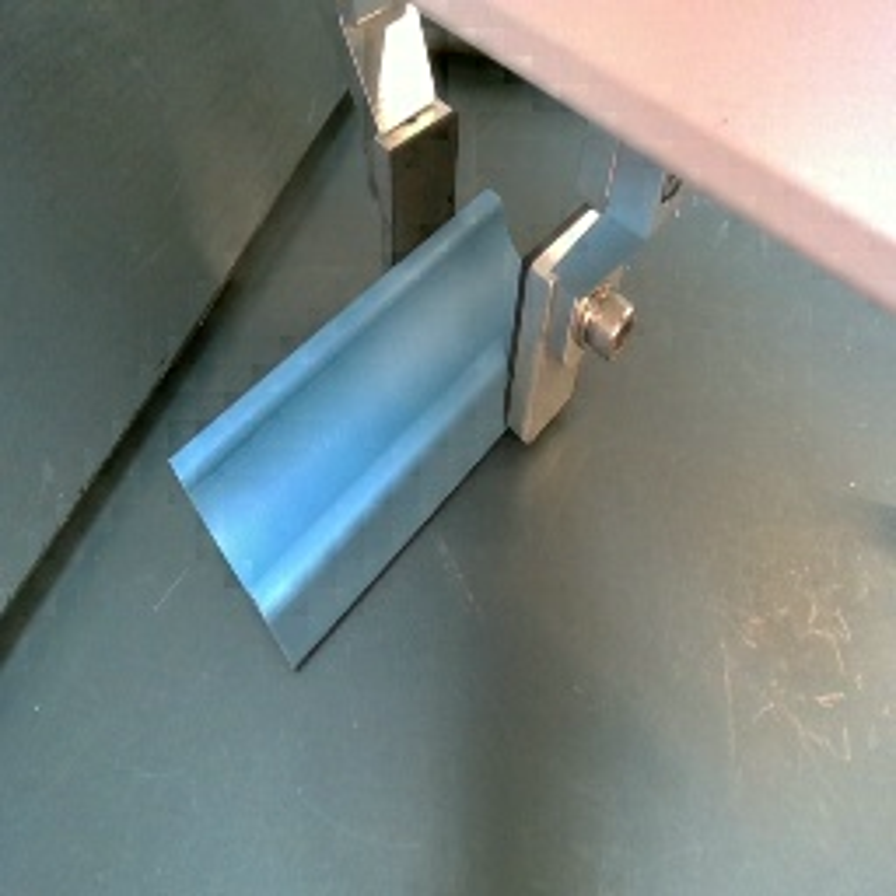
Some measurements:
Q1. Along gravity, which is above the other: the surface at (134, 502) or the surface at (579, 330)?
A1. the surface at (579, 330)

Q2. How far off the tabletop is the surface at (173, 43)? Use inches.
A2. about 1.7 in

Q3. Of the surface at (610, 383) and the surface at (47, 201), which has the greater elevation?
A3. the surface at (47, 201)

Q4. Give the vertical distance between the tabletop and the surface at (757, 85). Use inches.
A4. about 3.3 in

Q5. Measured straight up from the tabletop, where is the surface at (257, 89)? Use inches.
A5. about 1.0 in

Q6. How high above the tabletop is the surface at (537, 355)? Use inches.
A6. about 0.9 in

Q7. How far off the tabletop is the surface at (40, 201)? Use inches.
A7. about 1.6 in

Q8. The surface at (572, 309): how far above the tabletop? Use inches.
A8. about 1.3 in

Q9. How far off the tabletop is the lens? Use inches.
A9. about 4.5 in

